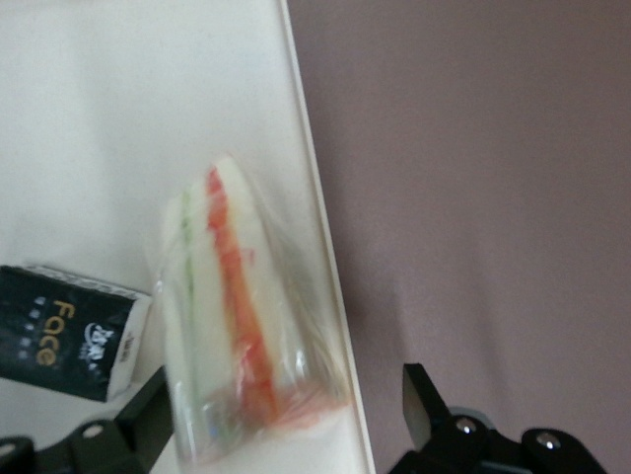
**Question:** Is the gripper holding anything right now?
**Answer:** No, its jaws are open and don't appear to be gripping anything.

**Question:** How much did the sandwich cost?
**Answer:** Can't tell from the photo.

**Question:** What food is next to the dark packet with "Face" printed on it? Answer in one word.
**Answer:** Sandwich

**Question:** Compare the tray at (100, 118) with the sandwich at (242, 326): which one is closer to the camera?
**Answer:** sandwich

